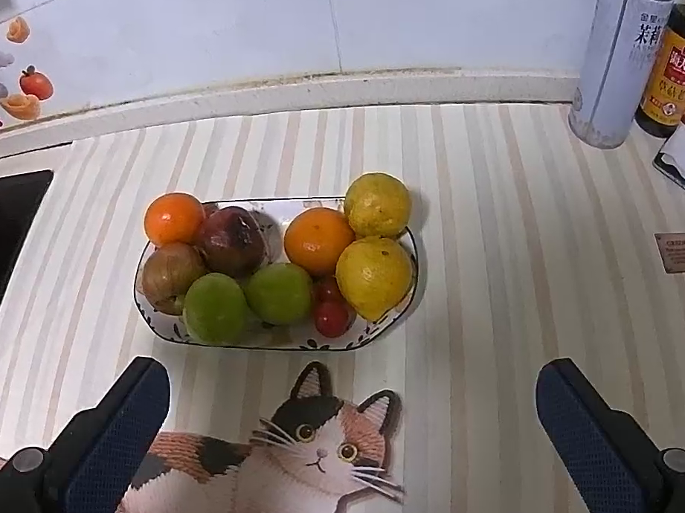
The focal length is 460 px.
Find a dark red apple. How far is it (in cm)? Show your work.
Pixel: (233, 239)
Endpoints: (200, 231), (267, 252)
Size in pixels = sqrt((267 - 200)**2 + (252 - 231)**2) = 70 px
Real size ~ 6.4 cm
Distance = focal length * real size / size in pixels = 460 * 6.4 / 70 = 42.1 cm
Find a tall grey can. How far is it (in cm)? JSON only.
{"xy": [622, 46], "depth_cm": 37.7}
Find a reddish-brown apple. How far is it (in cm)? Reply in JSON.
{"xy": [172, 276], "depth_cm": 37.4}
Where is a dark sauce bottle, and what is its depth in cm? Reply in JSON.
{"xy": [677, 54], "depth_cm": 39.3}
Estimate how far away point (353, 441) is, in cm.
35.0
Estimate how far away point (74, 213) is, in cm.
52.8
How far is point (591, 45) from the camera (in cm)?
42.0
